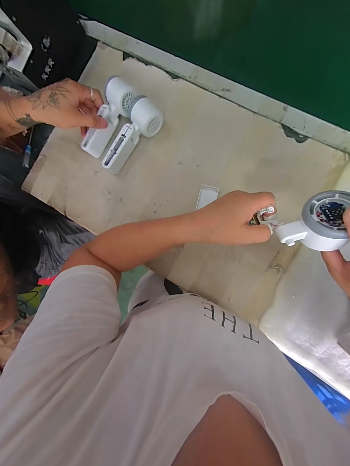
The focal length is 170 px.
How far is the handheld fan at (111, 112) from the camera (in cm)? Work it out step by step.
Opposite edges: (125, 82), (93, 156)
Physical size ≈ 17.5 cm
Size in the image = sqrt((125 - 93)^2 + (156 - 82)^2) = 81 px
Distance = focal length * physical size / size in the image = 170 * 17.5 / 81 = 36.7 cm
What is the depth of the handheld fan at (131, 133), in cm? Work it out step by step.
Opposite edges: (152, 102), (112, 174)
Physical size ≈ 17.7 cm
Size in the image = sqrt((152 - 112)^2 + (174 - 102)^2) = 82 px
Distance = focal length * physical size / size in the image = 170 * 17.7 / 82 = 36.7 cm
